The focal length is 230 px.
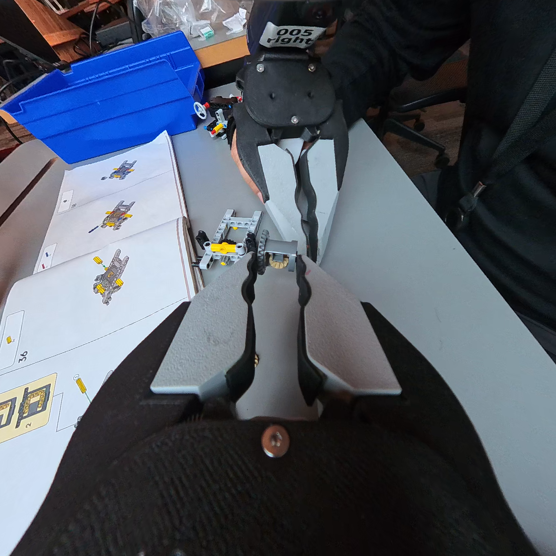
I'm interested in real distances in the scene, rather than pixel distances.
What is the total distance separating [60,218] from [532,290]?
585mm

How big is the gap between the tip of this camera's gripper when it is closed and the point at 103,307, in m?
0.186

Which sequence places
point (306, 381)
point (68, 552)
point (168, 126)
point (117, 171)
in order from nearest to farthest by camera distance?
point (68, 552), point (306, 381), point (117, 171), point (168, 126)

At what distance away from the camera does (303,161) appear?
0.627 ft

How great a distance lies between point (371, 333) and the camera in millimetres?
80

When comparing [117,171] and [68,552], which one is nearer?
[68,552]

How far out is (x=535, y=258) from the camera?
0.219 meters

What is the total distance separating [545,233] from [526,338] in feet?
0.408

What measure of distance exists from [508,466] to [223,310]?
166 millimetres

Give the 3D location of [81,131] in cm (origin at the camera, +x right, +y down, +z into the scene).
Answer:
(-34.4, -25.6, 40.9)

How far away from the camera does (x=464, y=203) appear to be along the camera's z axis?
26.6 cm

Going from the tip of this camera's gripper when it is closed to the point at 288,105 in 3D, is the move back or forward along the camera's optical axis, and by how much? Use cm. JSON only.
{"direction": "forward", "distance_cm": 2.4}

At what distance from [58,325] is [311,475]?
0.907 ft

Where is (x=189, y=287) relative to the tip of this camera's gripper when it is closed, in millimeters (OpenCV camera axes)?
(-79, 23, 56)

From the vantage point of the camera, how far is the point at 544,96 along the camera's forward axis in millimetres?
178

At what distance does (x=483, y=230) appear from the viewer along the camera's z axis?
0.833ft

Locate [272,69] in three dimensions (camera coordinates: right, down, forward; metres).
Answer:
(-0.004, -0.154, 0.172)

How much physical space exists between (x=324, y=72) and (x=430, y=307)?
196 millimetres

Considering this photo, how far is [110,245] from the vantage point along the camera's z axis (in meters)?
0.267

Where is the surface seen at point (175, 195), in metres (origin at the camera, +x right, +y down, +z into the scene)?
(-0.136, -0.110, 0.312)

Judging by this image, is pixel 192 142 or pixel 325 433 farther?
pixel 192 142

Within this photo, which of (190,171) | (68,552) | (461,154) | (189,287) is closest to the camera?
(68,552)

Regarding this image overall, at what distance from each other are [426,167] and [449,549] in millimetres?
1590

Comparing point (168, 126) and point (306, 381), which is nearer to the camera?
point (306, 381)

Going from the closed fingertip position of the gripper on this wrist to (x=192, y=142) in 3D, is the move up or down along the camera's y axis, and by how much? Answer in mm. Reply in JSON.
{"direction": "up", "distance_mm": 220}

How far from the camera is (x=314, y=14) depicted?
129 millimetres

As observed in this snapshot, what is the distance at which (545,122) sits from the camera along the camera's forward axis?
0.596 ft
